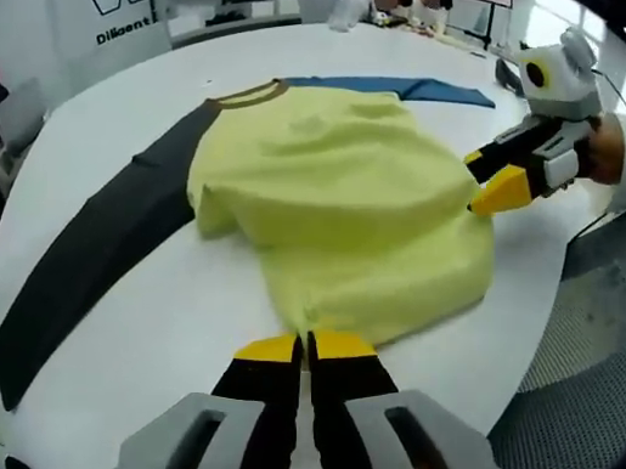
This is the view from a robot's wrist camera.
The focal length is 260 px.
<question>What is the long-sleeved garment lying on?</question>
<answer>The garment is lying on a white table.</answer>
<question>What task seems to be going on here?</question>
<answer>Folding or spreading out a shirt.</answer>
<question>From where this photo was taken, how far away is the yellow shirt near (x=337, y=192) (inches)?</question>
<answer>6.8</answer>
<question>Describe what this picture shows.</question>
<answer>Two grippers with yellow tips hold the lower part of a yellow shirt with one black sleeve and one blue sleeve, spread out on a white table.</answer>
